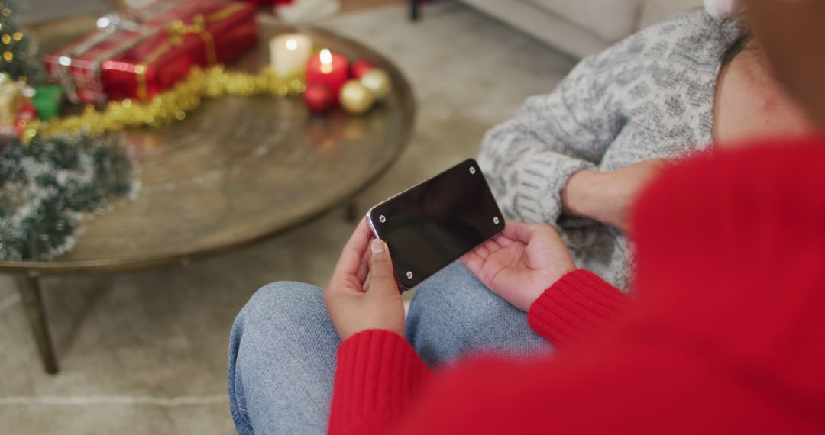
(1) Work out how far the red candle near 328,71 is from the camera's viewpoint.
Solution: 213.9 centimeters
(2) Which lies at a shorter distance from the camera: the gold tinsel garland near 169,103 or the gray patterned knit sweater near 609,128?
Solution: The gray patterned knit sweater
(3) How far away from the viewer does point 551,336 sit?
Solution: 129.7 centimeters
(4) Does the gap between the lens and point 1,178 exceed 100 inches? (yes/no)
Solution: No
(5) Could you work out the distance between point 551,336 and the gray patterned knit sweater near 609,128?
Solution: 35.1 centimeters
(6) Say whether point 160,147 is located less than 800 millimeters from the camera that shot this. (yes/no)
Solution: No
